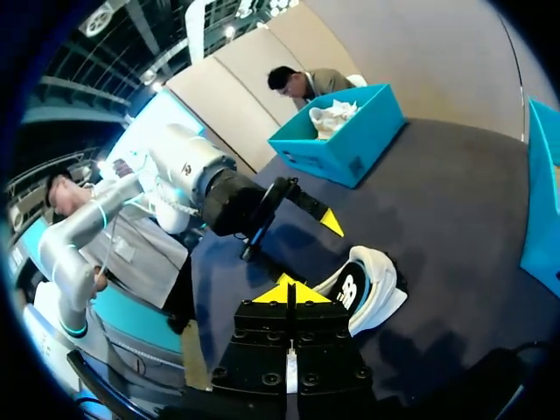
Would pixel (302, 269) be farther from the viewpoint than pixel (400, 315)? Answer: yes
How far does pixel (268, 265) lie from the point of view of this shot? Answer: 25.1 cm
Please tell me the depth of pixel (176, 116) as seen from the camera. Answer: 133.5 cm
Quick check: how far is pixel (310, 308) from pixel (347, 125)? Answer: 37.7 cm
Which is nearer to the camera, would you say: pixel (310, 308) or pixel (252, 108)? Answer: pixel (310, 308)
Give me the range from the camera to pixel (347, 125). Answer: 35.1 cm
